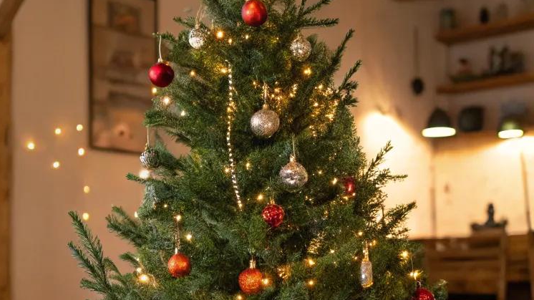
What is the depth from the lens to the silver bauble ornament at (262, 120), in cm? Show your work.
Edge pixels: (253, 134), (276, 112)
True size across the view ≈ 6.0 cm
Apparent size = √((276 − 253)² + (134 − 112)²) = 32 px
Focal length ≈ 910 px
Distance from the camera = focal length × true size / apparent size = 910 × 6.0 / 32 = 170.6 cm
